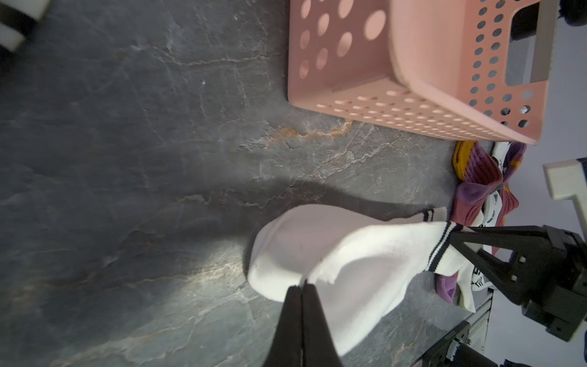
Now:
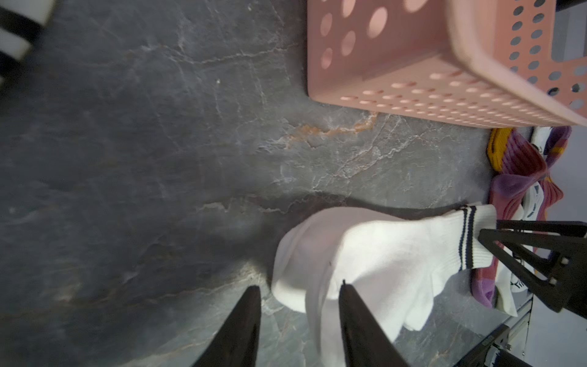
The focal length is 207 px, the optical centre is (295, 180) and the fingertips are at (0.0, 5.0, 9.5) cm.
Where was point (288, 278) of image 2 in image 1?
[264, 269]
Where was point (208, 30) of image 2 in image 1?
[195, 35]
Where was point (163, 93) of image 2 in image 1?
[150, 90]
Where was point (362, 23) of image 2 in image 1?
[333, 42]
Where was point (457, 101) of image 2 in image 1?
[417, 114]
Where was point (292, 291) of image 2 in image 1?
[268, 281]
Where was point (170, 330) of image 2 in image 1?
[147, 314]
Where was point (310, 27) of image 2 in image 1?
[291, 40]
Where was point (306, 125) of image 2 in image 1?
[285, 127]
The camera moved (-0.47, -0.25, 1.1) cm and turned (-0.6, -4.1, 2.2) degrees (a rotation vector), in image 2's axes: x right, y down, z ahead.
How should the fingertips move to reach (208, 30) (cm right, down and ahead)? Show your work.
In image 1: (195, 35)
Lens distortion: small
Corrected for the turn = (195, 35) rotated by (0.6, 4.1, -2.2) degrees = (207, 40)
Parallax in y = 40 - 30 = 10 px
Pixels from centre = 40 - 180 = -140 px
Depth = (focal length * move down - pixels from centre * move ahead) / parallax = (207 * (-0.25) - (-140) * 1.1) / 10 = (-51.75 - (-154)) / 10 = 102.25 / 10 = 10.2 cm
Right of the camera ~ -4.4 cm
Down from the camera ~ -7.0 cm
From the fingertips = (right, down, depth) - fingertips = (-4.4, -7.0, 10.2) - (0.0, 5.0, 9.5) = (-4.4, -12.0, 0.7) cm
If I closed now, would that point be between the fingertips? no
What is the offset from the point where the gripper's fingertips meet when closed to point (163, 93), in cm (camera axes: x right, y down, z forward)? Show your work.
In image 1: (150, 90)
Lens distortion: small
Corrected for the turn = (150, 90) rotated by (0.6, 4.1, -2.2) degrees = (167, 97)
Parallax in x = 167 - 163 = 4 px, too small to triangulate
Depth by eye ~ 8.9 cm
Right of the camera = (x - centre x) * depth / focal length = (163 - 295) * 8.9 / 207 = -5.7 cm
Down from the camera = (y - centre y) * depth / focal length = (93 - 180) * 8.9 / 207 = -3.7 cm
From the fingertips = (right, down, depth) - fingertips = (-5.7, -3.7, 8.9) - (0.0, 5.0, 9.5) = (-5.7, -8.7, -0.6) cm
If I closed now, would that point be between the fingertips? no
